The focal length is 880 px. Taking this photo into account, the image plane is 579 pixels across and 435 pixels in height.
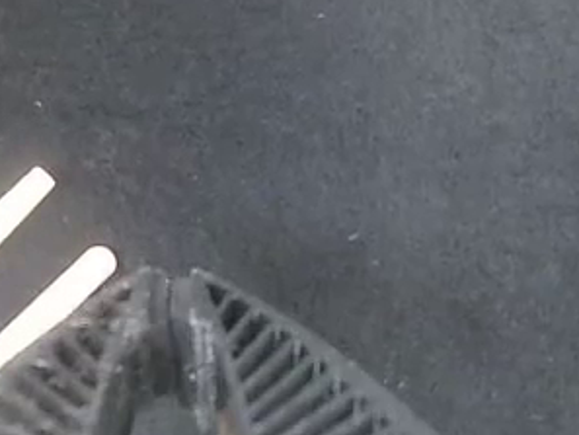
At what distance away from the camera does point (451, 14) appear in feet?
0.594

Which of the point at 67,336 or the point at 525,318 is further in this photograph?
the point at 525,318

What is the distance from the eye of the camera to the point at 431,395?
0.164 meters

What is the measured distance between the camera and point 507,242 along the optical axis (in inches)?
6.82

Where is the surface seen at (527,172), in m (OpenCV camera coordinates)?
(0.047, -0.009, 0.177)

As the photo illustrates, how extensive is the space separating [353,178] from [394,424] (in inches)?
2.92

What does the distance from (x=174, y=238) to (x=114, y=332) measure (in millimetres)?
41

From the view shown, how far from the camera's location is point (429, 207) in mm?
171

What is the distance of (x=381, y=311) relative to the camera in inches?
6.49

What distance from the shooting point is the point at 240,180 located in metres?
0.164

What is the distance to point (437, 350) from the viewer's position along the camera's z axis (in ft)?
0.543

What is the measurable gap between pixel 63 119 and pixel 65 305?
34 mm

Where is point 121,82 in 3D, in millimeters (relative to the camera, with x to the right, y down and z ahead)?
(-31, -25, 163)

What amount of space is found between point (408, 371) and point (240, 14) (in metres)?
0.075

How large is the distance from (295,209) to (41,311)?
0.161 feet

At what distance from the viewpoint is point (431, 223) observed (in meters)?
0.171

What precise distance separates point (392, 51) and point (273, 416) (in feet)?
0.308

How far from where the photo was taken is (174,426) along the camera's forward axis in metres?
0.151

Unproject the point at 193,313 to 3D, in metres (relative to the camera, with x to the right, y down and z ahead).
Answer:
(-0.013, 0.013, 0.125)

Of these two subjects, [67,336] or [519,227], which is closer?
[67,336]
